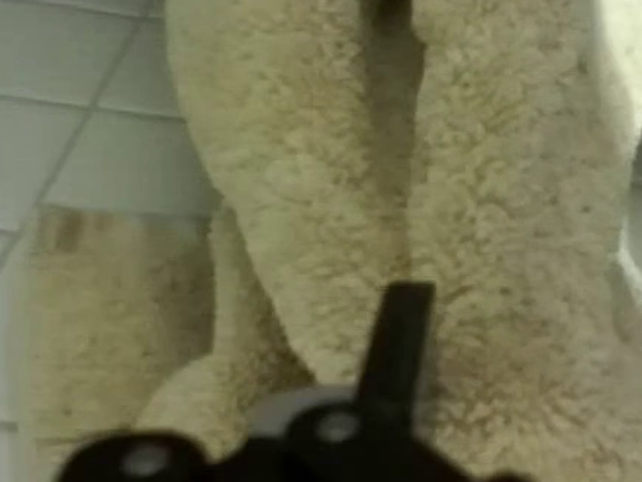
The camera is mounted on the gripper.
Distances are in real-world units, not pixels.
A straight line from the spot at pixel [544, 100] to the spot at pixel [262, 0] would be 6.8 centimetres long.
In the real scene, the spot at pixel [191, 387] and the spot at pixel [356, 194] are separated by 5.2 centimetres, point to point.
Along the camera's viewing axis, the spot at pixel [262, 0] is 23.0 centimetres out.
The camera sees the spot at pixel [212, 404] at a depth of 21.0 centimetres.
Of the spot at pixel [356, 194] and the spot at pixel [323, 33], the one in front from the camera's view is the spot at pixel [356, 194].
